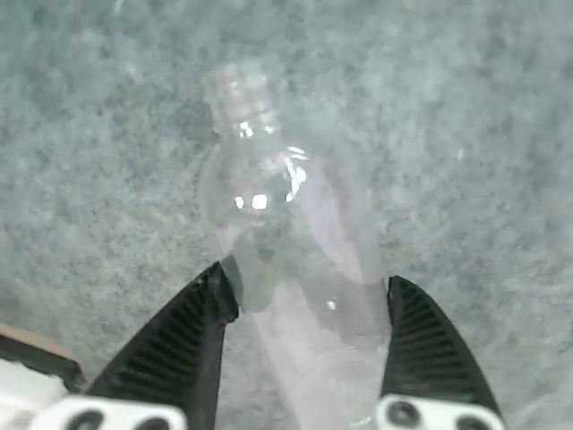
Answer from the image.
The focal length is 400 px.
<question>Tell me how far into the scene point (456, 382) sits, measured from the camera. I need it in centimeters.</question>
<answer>8.4 centimeters</answer>
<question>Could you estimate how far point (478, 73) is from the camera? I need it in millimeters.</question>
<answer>112 millimeters</answer>
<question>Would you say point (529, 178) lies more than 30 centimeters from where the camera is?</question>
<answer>no</answer>
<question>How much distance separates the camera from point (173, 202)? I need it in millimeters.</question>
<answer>134 millimeters</answer>
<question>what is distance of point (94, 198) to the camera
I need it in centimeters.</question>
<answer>13.4 centimeters</answer>
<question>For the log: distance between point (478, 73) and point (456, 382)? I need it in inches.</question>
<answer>3.2 inches</answer>
